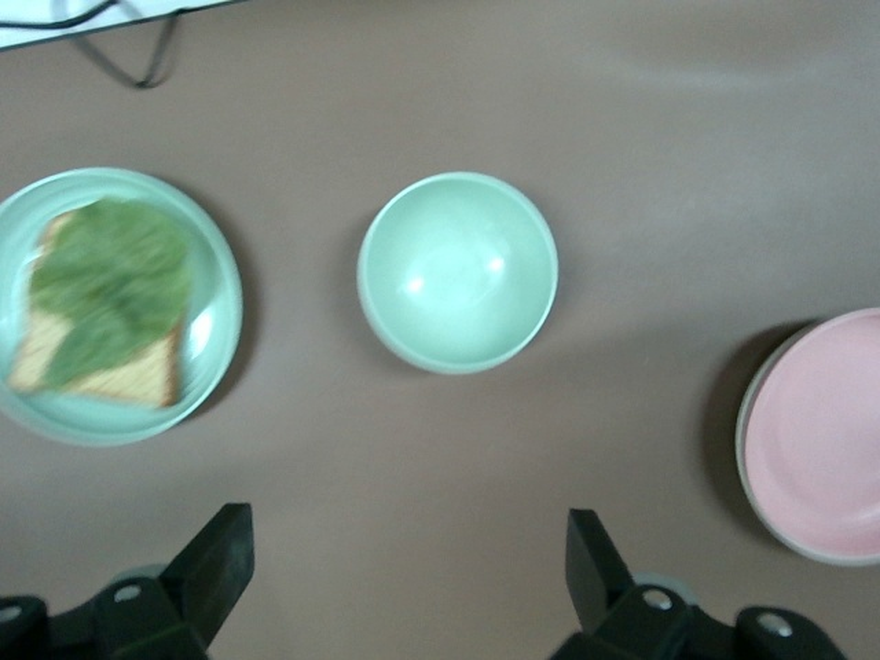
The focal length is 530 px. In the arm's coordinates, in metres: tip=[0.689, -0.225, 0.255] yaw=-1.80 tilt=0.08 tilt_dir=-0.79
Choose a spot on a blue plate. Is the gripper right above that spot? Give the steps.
Blue plate: at (77, 420)
Going straight down, the gripper lands at: (417, 409)
Gap right in the picture ≈ -0.257 m
Gap up in the picture ≈ 0.001 m
Picture right, in the arm's axes = (cos(yaw), sin(yaw)) = (cos(-1.80), sin(-1.80)) = (-0.227, -0.974)
Picture up, in the arm's axes = (-sin(yaw), cos(yaw)) = (0.974, -0.227)
Move = gap right × picture right + gap up × picture up = -0.257 × (-0.227, -0.974) + 0.001 × (0.974, -0.227) = (0.059, 0.250) m
Target = tip + move = (0.689, -0.225) + (0.059, 0.250) = (0.748, 0.025) m
Distance to move = √(0.059² + 0.250²) = 0.257 m
Lined up (within 0.02 m)? 0.257 ≥ 0.02, so no
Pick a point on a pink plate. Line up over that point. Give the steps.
Pink plate: at (807, 429)
Going straight down, the gripper lands at: (417, 409)
Gap right in the picture ≈ 0.309 m
Gap up in the picture ≈ -0.022 m
Picture right, in the arm's axes = (cos(yaw), sin(yaw)) = (cos(-1.80), sin(-1.80)) = (-0.227, -0.974)
Picture up, in the arm's axes = (-sin(yaw), cos(yaw)) = (0.974, -0.227)
Move = gap right × picture right + gap up × picture up = 0.309 × (-0.227, -0.974) + (-0.022) × (0.974, -0.227) = (-0.092, -0.296) m
Target = tip + move = (0.689, -0.225) + (-0.092, -0.296) = (0.597, -0.521) m
Distance to move = √((-0.092)² + (-0.296)²) = 0.310 m
Lined up to begin with (within 0.02 m)? 0.310 ≥ 0.02, so no
